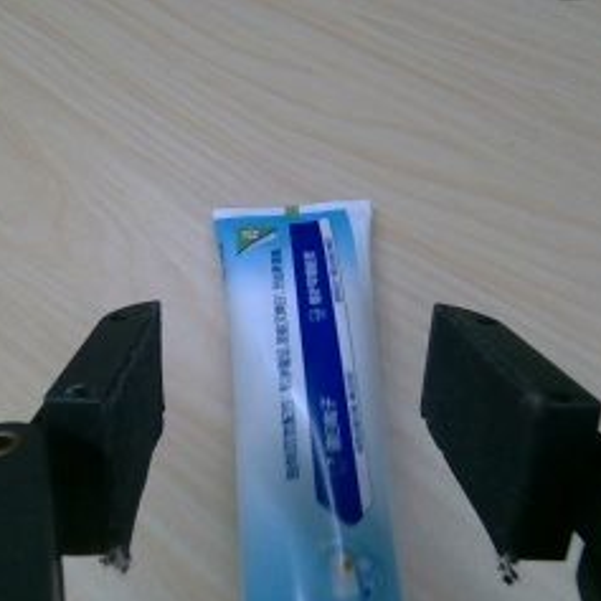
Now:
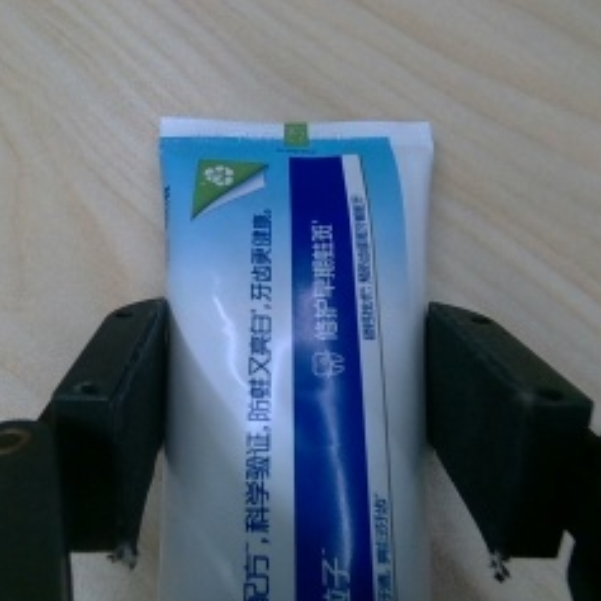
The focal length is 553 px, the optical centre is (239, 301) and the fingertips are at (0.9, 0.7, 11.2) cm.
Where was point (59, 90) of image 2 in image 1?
[152, 202]
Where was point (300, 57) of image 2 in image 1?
[291, 172]
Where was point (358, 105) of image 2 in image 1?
[327, 195]
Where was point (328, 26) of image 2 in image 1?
[306, 154]
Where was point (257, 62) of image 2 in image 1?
[266, 177]
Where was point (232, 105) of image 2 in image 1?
[253, 201]
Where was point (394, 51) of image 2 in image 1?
[346, 164]
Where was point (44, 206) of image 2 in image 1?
[148, 264]
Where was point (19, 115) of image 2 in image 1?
[129, 217]
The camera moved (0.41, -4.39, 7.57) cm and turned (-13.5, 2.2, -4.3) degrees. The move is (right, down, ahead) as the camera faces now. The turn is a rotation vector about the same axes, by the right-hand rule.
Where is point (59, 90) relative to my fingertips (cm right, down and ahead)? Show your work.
Match in image 1: (152, 202)
Lens distortion: small
With the camera's turn undone = (152, 202) rotated by (13.5, -2.2, 4.3) degrees = (136, 50)
Shift in x = 136 - 59 = 77 px
Pixels from centre = 136 - 239 = -103 px
Depth = (focal length · move right - pixels from centre · move ahead) / shift = (553 · 0.41 - (-103) · 7.57) / 77 = (226.73 - (-779.71)) / 77 = 1006.44 / 77 = 13.1 cm
Right of the camera = (x - centre x) · depth / focal length = (59 - 239) · 13.1 / 553 = -4.3 cm
Down from the camera = (y - centre y) · depth / focal length = (90 - 301) · 13.1 / 553 = -5.0 cm
Offset = (right, down, depth) - fingertips = (-4.3, -5.0, 13.1) - (0.9, 0.7, 11.2) = (-5.2, -5.7, 1.9) cm
If I closed now, would that point be between the fingertips? no
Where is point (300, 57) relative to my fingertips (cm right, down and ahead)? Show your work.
Match in image 1: (291, 172)
Lens distortion: small
With the camera's turn undone = (291, 172) rotated by (13.5, -2.2, 4.3) degrees = (289, 29)
Shift in y = 29 - 57 = -28 px
Pixels from centre = 29 - 301 = -272 px
Depth = (focal length · move down - pixels from centre · move ahead) / shift = (553 · (-4.39) - (-272) · 7.57) / (-28) = (-2427.67 - (-2059.04)) / (-28) = -368.63 / (-28) = 13.2 cm
Right of the camera = (x - centre x) · depth / focal length = (300 - 239) · 13.2 / 553 = 1.5 cm
Down from the camera = (y - centre y) · depth / focal length = (57 - 301) · 13.2 / 553 = -5.8 cm
Offset = (right, down, depth) - fingertips = (1.5, -5.8, 13.2) - (0.9, 0.7, 11.2) = (0.6, -6.5, 2.0) cm
If I closed now, would that point be between the fingertips? no
